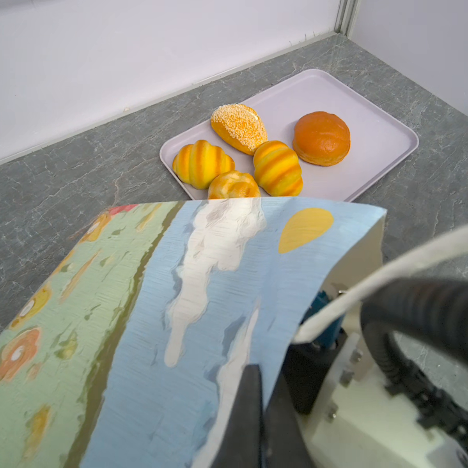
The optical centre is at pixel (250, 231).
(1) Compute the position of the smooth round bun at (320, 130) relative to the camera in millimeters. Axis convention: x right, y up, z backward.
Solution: (100, 146, -413)
